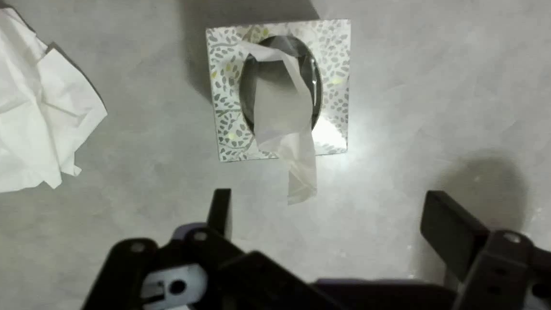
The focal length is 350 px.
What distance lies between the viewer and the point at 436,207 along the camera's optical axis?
15.0cm

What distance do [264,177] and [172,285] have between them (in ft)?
1.165

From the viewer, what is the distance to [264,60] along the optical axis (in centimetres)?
27.2

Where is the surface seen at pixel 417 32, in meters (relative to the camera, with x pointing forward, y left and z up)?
(0.409, -0.160, 0.139)

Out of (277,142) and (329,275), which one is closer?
(277,142)

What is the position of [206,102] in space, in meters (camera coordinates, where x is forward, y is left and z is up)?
(0.428, 0.085, 0.064)

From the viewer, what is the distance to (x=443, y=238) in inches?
5.68

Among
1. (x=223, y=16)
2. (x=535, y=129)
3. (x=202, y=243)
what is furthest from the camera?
(x=535, y=129)

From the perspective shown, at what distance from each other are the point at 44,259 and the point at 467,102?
611 mm

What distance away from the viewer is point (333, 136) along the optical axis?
310 millimetres

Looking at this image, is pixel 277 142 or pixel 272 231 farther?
pixel 272 231

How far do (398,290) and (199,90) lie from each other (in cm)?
36.9

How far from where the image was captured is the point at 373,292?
9.2 centimetres

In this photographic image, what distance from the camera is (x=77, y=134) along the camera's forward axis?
1.379ft

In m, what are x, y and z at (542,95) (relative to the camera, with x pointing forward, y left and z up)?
(0.440, -0.324, 0.072)

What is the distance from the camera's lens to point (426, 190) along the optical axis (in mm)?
479

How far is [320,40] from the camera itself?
0.281 metres

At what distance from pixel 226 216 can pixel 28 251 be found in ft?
1.670

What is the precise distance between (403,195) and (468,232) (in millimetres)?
369

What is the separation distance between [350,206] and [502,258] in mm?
390

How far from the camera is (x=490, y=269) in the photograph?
0.093 metres

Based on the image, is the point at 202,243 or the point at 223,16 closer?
the point at 202,243

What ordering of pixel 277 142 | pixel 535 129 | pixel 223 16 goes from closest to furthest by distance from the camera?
pixel 277 142 < pixel 223 16 < pixel 535 129
